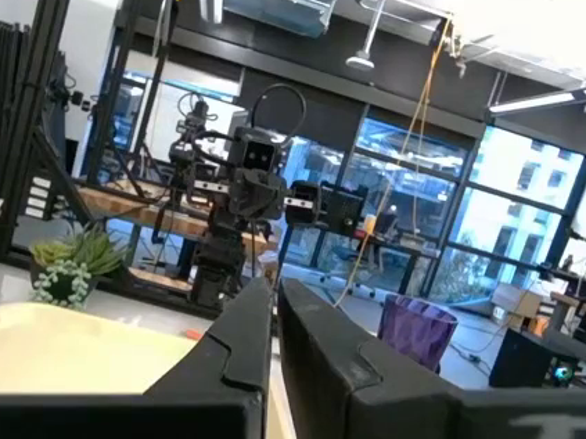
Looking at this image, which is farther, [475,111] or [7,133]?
[475,111]

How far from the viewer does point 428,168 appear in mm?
4960

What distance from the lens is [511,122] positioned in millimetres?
5014

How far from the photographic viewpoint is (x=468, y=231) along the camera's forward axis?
510.1cm

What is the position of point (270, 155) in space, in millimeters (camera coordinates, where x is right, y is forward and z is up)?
(-33, 630, 88)

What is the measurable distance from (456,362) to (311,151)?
8.049 ft

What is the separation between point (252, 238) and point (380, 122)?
4.367m

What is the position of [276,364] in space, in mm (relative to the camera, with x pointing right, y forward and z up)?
(-25, 642, -208)

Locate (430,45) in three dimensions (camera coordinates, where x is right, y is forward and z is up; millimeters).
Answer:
(1358, 4737, 1754)

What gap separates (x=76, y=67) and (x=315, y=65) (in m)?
2.334

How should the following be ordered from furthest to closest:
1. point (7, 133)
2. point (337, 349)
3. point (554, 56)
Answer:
point (554, 56)
point (7, 133)
point (337, 349)

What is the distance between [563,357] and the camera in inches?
140.48

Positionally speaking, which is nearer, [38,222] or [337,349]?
[337,349]

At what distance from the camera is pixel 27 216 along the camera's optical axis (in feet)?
2.430

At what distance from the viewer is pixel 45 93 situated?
70.7 centimetres

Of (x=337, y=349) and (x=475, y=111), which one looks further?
(x=475, y=111)

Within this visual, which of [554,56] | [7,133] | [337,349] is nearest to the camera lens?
[337,349]

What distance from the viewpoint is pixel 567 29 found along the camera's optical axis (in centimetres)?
393.3

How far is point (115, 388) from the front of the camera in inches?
17.91

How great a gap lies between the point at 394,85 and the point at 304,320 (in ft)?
16.476

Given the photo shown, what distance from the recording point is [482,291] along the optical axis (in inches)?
204.03

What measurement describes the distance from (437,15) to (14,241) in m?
4.343

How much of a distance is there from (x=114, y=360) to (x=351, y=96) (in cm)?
456.2
